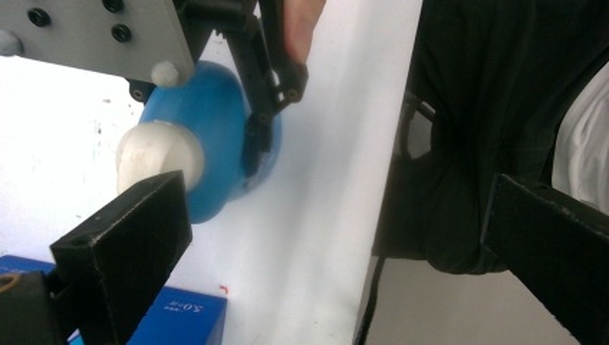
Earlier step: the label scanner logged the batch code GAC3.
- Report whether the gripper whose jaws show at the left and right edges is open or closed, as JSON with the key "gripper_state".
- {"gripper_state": "open"}
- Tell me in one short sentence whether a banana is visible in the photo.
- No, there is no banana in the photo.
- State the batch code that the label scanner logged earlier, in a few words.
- Batch code GAC3
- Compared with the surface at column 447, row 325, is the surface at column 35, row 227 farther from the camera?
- no
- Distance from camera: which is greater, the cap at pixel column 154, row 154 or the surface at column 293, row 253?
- the surface at column 293, row 253
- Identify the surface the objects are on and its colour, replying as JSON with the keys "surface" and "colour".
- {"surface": "table", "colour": "white"}
